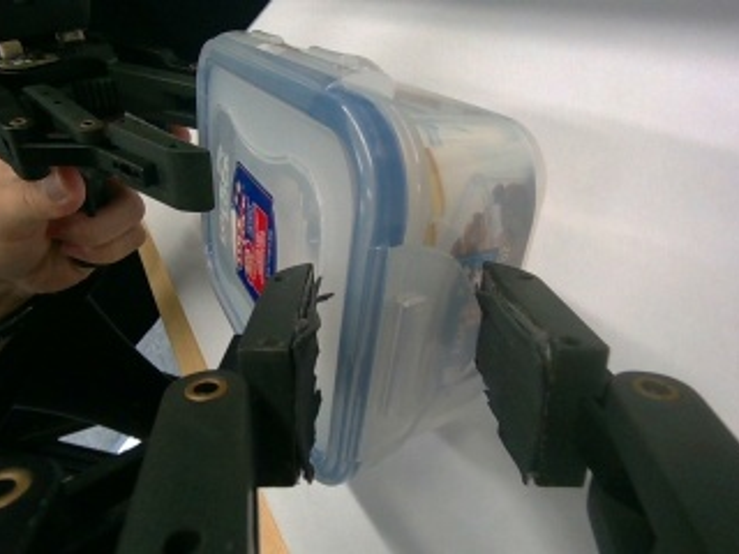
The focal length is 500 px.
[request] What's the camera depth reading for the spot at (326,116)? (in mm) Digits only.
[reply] 93
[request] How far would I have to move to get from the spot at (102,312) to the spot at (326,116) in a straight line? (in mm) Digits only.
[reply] 438
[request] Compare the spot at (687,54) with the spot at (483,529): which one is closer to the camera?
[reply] spot at (483,529)
